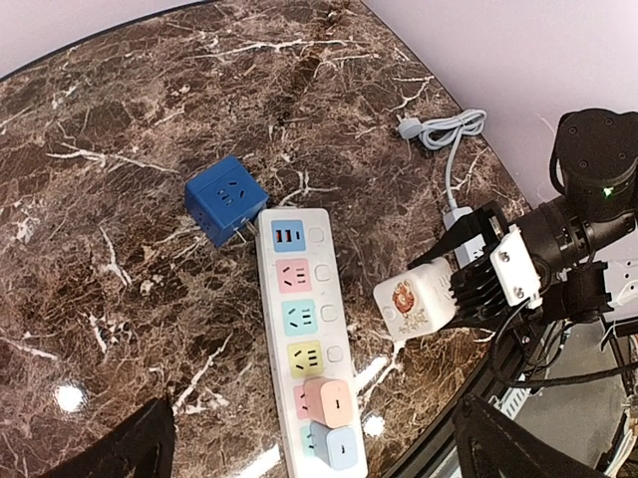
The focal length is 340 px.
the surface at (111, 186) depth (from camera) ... 13.0 inches.
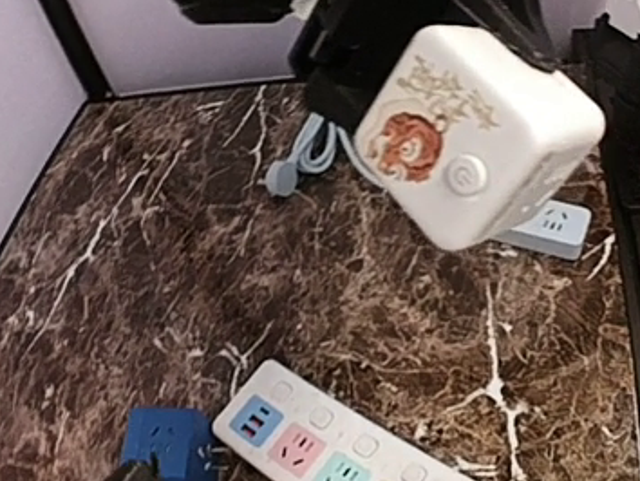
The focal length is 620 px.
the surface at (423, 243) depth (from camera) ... 22.7 inches.
